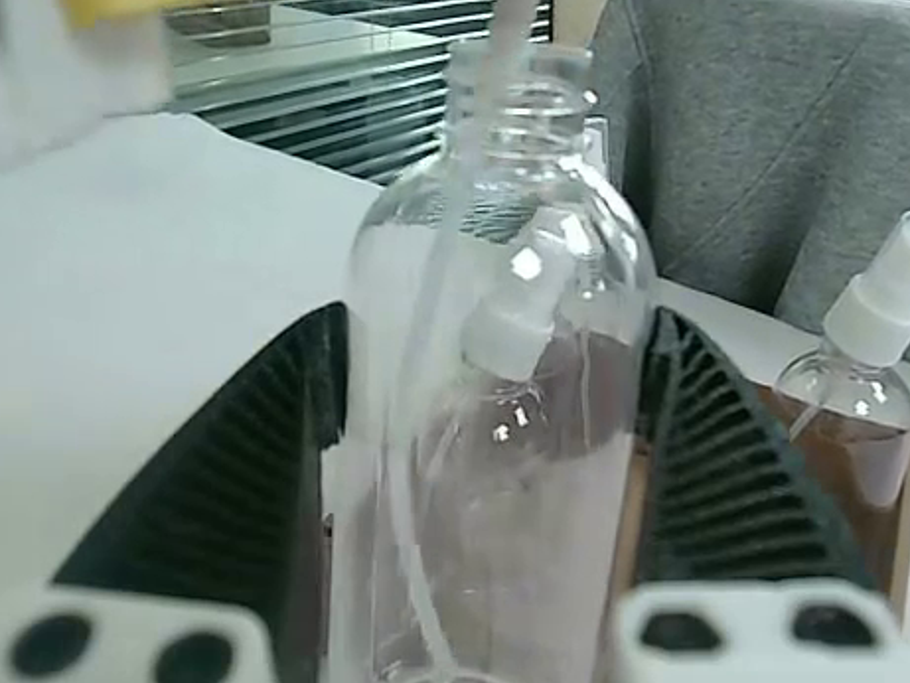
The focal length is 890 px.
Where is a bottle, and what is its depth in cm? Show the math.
Location: (484, 455)
Endpoints: (349, 365), (637, 389)
Size in the image = √((637 - 349)² + (389 - 365)²) = 289 px
Actual size ≈ 4.1 cm
Depth = focal length × actual size / size in the image = 890 × 4.1 / 289 = 12.6 cm
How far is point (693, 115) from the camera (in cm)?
52.1
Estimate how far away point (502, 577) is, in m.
0.127
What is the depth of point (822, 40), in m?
0.448
